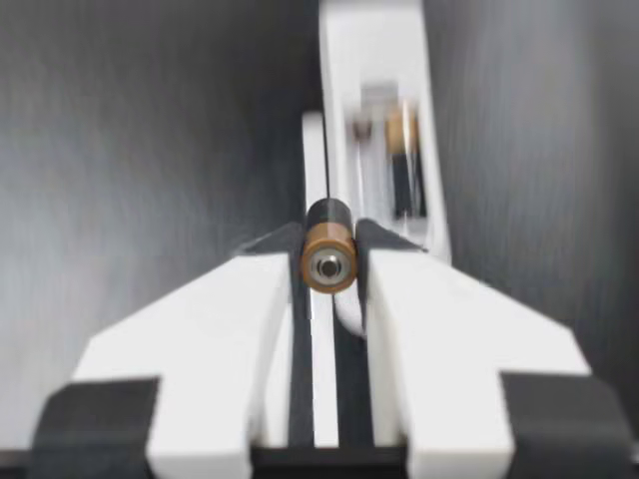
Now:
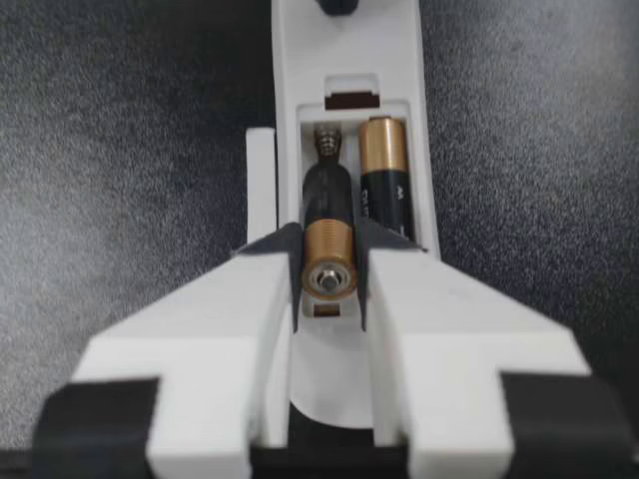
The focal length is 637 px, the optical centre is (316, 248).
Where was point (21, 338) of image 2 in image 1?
[149, 269]
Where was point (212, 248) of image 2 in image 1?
[281, 206]
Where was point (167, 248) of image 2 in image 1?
[249, 206]
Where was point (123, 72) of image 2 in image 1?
[214, 88]
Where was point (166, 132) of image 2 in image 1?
[246, 128]
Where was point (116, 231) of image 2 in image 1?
[213, 195]
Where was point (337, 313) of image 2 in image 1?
hidden
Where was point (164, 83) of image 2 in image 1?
[243, 94]
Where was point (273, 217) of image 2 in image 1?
[324, 183]
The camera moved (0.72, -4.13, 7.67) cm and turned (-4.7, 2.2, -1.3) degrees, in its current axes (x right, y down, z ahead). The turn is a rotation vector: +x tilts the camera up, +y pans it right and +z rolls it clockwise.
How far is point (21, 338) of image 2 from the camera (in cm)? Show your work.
In image 1: (149, 269)
Lens distortion: small
Corrected for the turn = (149, 269) rotated by (4.7, -2.2, 1.3) degrees = (123, 213)
Parallax in y = 213 - 338 = -125 px
Pixels from centre = 213 - 248 = -35 px
Depth = (focal length × move down - pixels from centre × move ahead) / parallax = (637 × (-4.13) - (-35) × 7.67) / (-125) = (-2630.81 - (-268.45)) / (-125) = -2362.36 / (-125) = 18.9 cm
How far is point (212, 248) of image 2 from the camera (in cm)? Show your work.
In image 1: (281, 206)
Lens distortion: small
Corrected for the turn = (281, 206) rotated by (4.7, -2.2, 1.3) degrees = (258, 152)
Parallax in y = 152 - 248 = -96 px
Pixels from centre = 152 - 248 = -96 px
Depth = (focal length × move down - pixels from centre × move ahead) / parallax = (637 × (-4.13) - (-96) × 7.67) / (-96) = (-2630.81 - (-736.32)) / (-96) = -1894.49 / (-96) = 19.7 cm
